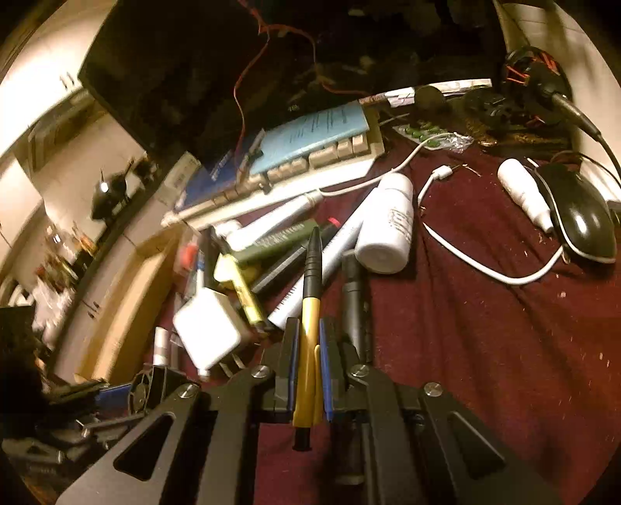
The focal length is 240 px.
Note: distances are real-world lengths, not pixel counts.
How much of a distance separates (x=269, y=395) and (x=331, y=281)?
112mm

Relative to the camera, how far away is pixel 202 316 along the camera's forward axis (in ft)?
0.521

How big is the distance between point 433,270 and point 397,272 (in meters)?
0.025

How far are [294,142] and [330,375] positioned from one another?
0.982 feet

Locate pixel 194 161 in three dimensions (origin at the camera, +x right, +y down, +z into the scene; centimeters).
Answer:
(-24.7, -21.4, 43.9)

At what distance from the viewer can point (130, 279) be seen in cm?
38.5

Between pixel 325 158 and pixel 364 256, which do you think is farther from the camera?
pixel 325 158

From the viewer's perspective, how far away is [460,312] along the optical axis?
0.375 ft

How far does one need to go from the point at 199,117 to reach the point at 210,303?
0.388 m

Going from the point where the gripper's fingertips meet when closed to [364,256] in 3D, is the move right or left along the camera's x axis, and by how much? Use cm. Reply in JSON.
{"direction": "right", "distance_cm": 3.4}

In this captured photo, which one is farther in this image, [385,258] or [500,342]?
[385,258]

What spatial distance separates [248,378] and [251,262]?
5.23 inches

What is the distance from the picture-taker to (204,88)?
12.14 inches

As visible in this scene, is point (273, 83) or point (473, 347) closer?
point (473, 347)

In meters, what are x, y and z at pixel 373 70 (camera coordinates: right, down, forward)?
(0.092, -0.274, 0.252)

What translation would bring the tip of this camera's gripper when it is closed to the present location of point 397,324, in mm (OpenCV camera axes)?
(51, 1, 2)

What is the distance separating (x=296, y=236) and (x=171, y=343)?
178 millimetres

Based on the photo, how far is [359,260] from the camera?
0.506ft

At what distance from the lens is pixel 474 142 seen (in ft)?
0.609

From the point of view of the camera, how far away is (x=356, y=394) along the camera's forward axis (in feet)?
0.228

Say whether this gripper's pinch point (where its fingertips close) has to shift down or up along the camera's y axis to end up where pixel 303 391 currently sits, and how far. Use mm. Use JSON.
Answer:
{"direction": "down", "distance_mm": 21}

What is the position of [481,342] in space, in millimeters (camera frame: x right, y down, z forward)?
(92, 44, 98)

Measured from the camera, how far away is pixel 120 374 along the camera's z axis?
18.6cm

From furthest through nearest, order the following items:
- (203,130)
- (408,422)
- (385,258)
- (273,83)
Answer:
(203,130)
(273,83)
(385,258)
(408,422)

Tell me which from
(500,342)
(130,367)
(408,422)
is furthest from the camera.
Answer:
(130,367)

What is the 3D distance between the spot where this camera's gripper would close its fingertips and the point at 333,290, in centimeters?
4.5

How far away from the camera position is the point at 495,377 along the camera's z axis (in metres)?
0.083
